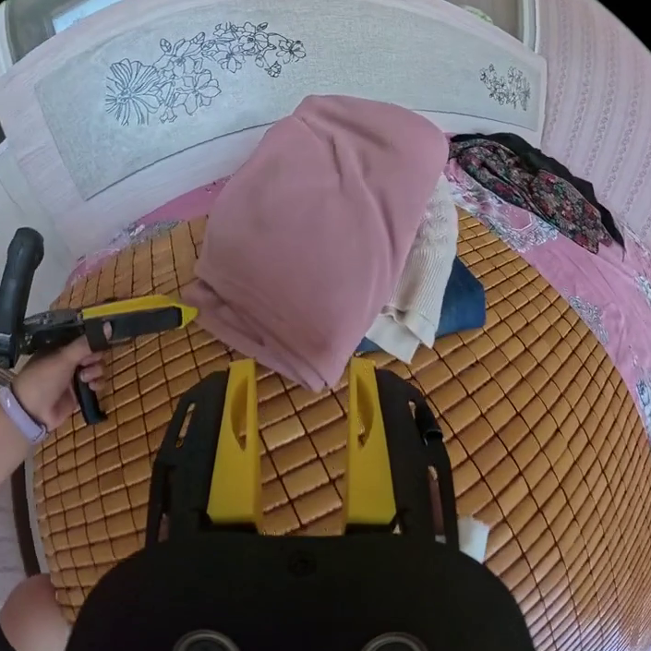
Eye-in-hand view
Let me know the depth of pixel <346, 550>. Roughly 4.0 cm.
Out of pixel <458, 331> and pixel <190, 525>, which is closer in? The closer one is pixel <190, 525>.
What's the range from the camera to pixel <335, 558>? 3.9 cm.
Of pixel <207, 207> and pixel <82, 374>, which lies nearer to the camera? Going with pixel <82, 374>.
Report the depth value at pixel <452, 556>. Roughly 3.8 cm from the viewpoint.
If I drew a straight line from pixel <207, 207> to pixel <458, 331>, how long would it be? That's roughly 59.0 cm.
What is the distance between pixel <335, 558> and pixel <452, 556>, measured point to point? Approximately 2.7 cm.
